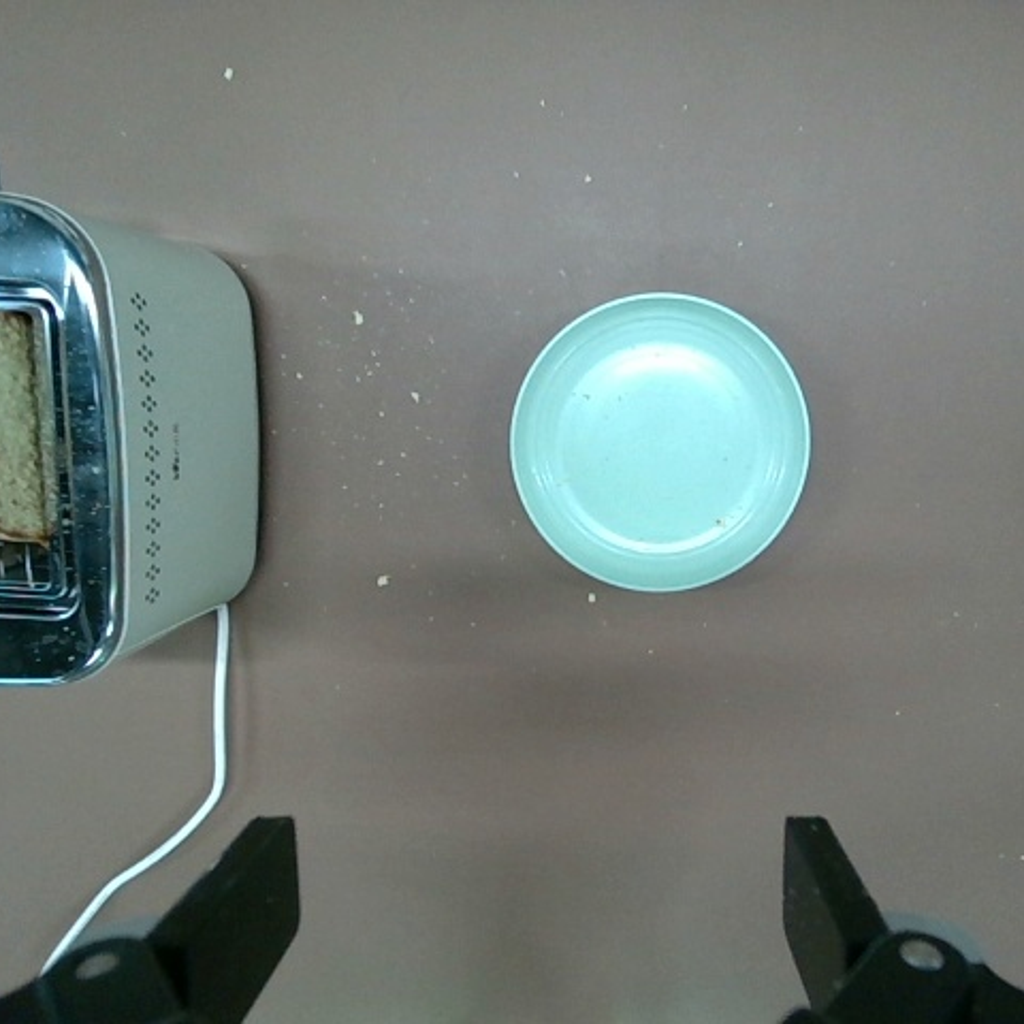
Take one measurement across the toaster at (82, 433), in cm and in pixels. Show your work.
True span ≈ 23.2 cm
Edge pixels: (82, 218), (82, 677)
Span in the image = 677 - 218 = 459 px
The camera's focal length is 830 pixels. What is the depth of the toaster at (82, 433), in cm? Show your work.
Distance from the camera = focal length · true span / span in the image = 830 · 23.2 / 459 = 42.0 cm
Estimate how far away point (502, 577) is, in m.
0.591
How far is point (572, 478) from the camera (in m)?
0.571
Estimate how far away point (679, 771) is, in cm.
61.0
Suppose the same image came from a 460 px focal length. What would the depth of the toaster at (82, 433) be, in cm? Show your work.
Distance from the camera = focal length · true span / span in the image = 460 · 23.2 / 459 = 23.3 cm
